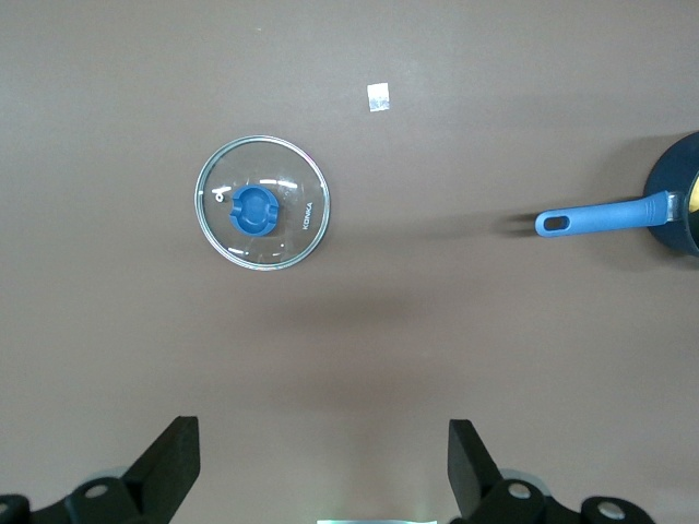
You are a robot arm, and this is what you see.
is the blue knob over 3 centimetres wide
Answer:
yes
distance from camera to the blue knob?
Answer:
roughly 49.1 centimetres
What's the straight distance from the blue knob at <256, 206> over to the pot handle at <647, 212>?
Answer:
roughly 43.5 centimetres
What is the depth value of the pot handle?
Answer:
roughly 45.8 centimetres
